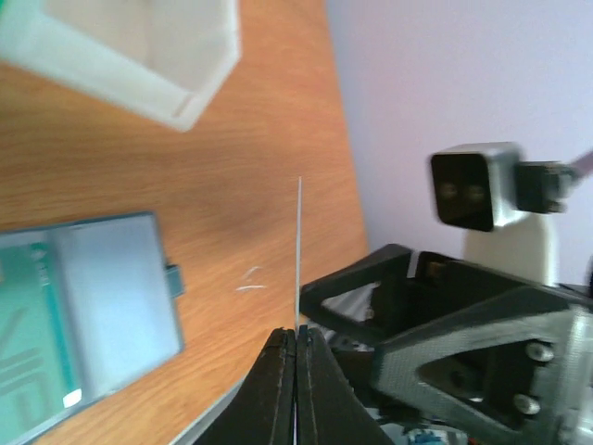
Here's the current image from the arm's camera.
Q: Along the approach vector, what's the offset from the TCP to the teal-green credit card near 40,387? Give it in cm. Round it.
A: That'd be 5 cm.
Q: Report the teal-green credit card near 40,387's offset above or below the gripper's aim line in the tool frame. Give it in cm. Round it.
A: Go 8 cm down.
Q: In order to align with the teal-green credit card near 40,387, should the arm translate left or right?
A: Left, as far as I can tell.
